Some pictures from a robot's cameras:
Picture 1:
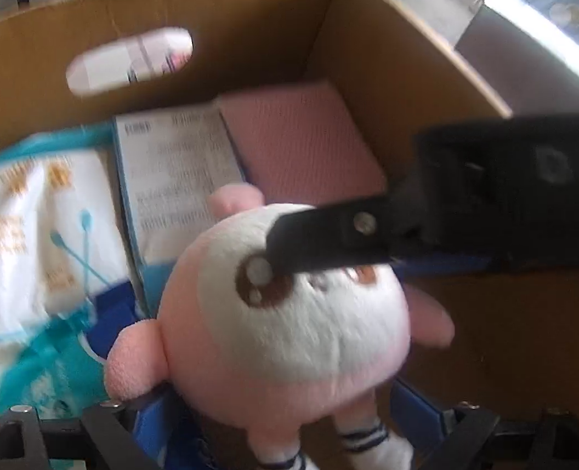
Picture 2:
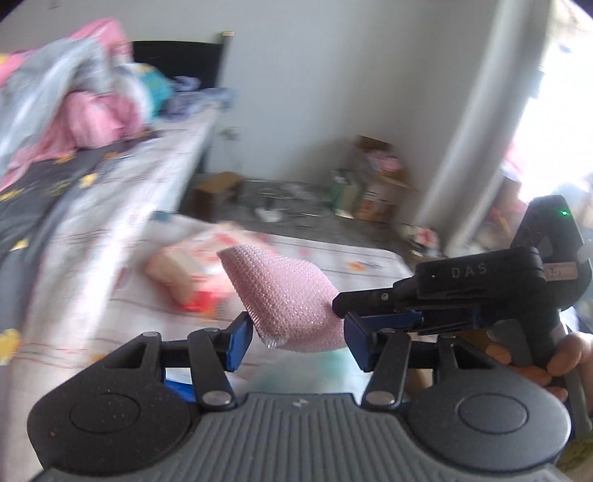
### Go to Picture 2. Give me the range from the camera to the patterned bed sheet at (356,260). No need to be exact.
61 centimeters

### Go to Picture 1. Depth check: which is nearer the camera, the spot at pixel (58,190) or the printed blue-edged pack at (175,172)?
the spot at pixel (58,190)

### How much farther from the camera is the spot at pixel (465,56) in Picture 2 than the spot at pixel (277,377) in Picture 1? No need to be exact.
98 centimeters

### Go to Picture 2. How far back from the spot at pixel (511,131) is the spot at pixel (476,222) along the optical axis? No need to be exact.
40 centimeters

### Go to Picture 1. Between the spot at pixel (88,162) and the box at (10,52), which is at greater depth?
the spot at pixel (88,162)

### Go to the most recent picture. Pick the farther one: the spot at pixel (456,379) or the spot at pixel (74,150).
the spot at pixel (74,150)

